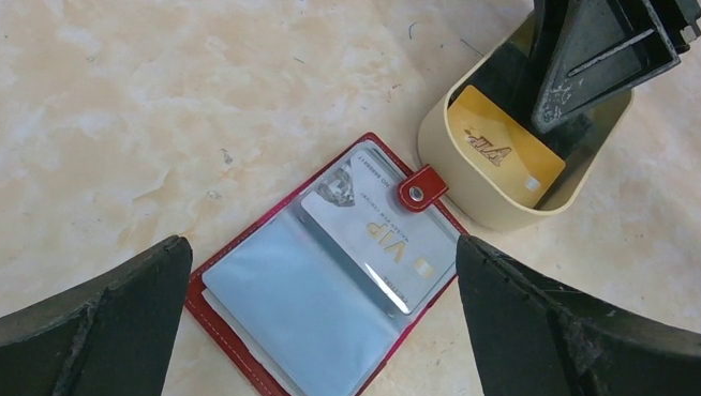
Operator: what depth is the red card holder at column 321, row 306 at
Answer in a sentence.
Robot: The photo places the red card holder at column 321, row 306 at a depth of 243 millimeters.
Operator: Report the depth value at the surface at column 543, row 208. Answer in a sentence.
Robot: The surface at column 543, row 208 sits 302 millimeters from the camera.
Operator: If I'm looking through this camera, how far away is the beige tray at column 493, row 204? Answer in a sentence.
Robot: Along the camera's viewing axis, the beige tray at column 493, row 204 is 283 millimeters out.
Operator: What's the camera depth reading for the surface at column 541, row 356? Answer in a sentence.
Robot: The surface at column 541, row 356 appears at a camera distance of 94 millimeters.
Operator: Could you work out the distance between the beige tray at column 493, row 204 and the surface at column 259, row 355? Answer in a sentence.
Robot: As the crow flies, the beige tray at column 493, row 204 to the surface at column 259, row 355 is 160 millimeters.
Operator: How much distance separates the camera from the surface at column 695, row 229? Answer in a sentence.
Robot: Looking through the camera, the surface at column 695, row 229 is about 391 millimeters away.
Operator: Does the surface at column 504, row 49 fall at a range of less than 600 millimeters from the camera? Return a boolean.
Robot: true
